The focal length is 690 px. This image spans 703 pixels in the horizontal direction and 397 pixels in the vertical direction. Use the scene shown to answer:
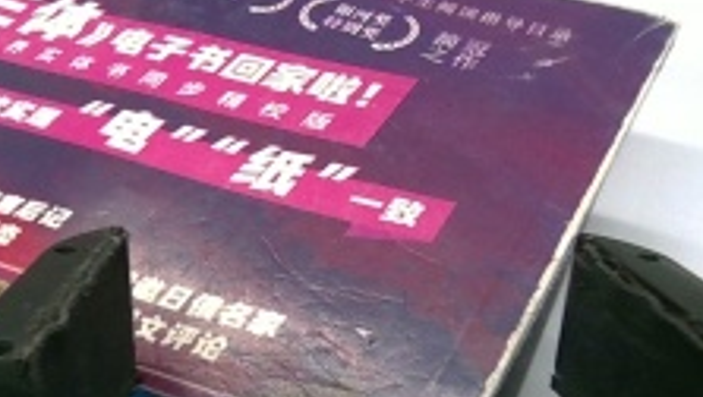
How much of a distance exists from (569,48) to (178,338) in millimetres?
106

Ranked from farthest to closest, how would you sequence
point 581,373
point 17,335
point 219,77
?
point 219,77 > point 581,373 > point 17,335

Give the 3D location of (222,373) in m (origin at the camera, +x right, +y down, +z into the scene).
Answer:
(-0.019, 0.026, 0.099)

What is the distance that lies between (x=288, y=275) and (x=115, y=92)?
6.1cm

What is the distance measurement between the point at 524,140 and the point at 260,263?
0.057 m

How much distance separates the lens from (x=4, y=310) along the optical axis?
7.0cm

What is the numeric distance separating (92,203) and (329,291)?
45mm

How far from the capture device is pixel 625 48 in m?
0.156

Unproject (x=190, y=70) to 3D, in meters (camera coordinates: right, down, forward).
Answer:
(-0.035, -0.028, 0.150)

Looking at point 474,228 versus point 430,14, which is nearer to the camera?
point 474,228

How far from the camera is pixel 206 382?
0.093m

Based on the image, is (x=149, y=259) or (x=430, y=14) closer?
(x=149, y=259)

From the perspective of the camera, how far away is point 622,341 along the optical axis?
82mm

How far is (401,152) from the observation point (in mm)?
134

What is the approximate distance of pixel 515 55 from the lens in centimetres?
15.5

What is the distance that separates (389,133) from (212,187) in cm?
3.6

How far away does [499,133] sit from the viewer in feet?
0.451

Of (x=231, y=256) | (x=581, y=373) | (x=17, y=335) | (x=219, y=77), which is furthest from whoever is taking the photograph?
(x=219, y=77)

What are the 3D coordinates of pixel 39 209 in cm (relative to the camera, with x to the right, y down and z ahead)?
(-5.4, 0.2, 11.4)

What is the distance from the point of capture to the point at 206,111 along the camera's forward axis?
0.141 metres

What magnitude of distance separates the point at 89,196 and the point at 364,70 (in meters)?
0.064

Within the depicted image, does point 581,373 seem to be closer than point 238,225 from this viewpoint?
Yes

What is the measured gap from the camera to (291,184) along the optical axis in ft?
0.418
